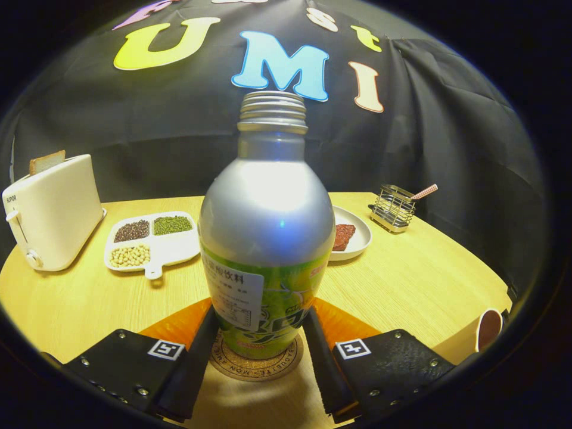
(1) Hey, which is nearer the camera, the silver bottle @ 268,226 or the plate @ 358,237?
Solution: The nearer one is the silver bottle.
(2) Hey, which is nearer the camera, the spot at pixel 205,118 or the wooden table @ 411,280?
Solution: The nearer one is the wooden table @ 411,280.
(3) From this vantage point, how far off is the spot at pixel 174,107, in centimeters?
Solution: The spot at pixel 174,107 sits about 38.3 cm away.
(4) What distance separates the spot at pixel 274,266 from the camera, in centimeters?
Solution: I'd estimate 7.0 cm.
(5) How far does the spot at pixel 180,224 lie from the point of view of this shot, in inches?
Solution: 12.3 in from the camera.
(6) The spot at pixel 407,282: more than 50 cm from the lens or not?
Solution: Nope.
